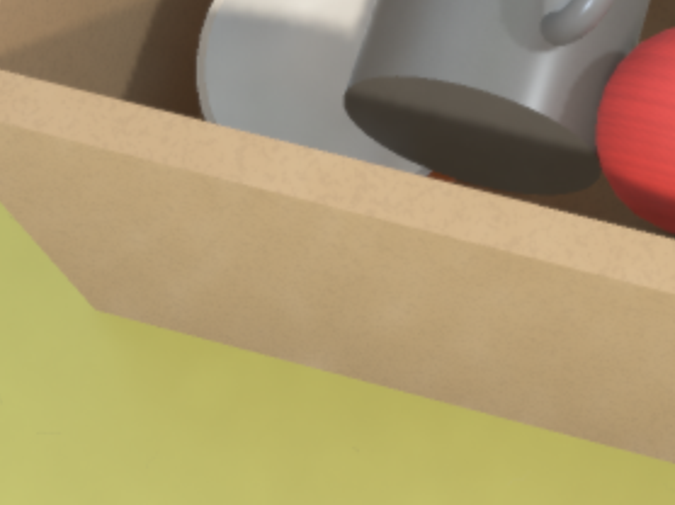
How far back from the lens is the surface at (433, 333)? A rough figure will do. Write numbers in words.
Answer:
Twenty-six inches
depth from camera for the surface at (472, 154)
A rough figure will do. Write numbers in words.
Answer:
Twenty-five inches
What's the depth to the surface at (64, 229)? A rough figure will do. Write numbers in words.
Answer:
Twenty-six inches
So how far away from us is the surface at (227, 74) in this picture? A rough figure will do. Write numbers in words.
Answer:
Twenty-eight inches
